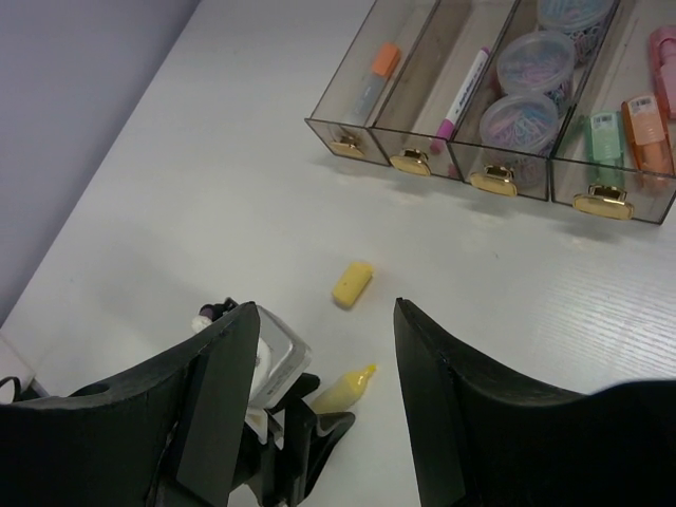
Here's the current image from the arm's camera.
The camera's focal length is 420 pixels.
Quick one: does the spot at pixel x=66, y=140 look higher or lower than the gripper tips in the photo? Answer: higher
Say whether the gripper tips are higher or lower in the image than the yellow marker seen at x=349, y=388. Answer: higher
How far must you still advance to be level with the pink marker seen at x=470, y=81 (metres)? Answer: roughly 0.323 m
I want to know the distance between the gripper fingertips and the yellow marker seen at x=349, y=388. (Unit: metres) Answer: roughly 0.233 m
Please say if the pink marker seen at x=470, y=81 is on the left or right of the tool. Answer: right
